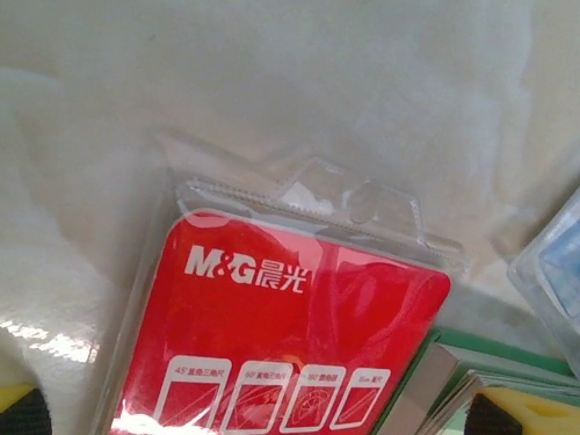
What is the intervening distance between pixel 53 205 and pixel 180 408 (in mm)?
47

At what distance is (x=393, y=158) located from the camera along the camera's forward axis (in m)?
0.105

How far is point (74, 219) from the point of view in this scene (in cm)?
7.8

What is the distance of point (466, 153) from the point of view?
0.375ft

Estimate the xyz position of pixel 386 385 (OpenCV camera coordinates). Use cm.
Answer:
(2.6, 4.5, 12.2)

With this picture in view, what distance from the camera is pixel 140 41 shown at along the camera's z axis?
0.242 ft

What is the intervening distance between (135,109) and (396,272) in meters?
0.069

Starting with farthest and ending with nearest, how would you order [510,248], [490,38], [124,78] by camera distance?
[510,248]
[490,38]
[124,78]

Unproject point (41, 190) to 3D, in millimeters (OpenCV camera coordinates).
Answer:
(-42, -5, 74)

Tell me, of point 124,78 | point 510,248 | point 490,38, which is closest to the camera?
point 124,78

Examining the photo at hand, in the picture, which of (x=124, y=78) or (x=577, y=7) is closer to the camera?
(x=124, y=78)

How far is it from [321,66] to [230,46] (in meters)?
0.019

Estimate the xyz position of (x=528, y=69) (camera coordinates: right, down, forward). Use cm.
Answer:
(5.6, -3.5, 11.3)

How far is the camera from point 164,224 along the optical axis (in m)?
0.086

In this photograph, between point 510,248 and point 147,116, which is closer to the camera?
point 147,116

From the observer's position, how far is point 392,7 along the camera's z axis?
9.2 centimetres

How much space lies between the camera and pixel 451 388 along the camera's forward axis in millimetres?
124

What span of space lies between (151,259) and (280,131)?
35 millimetres

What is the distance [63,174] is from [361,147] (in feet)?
0.196

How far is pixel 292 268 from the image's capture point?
93 mm

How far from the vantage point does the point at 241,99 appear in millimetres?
85

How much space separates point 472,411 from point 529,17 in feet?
0.284

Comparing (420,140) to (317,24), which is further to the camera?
(420,140)
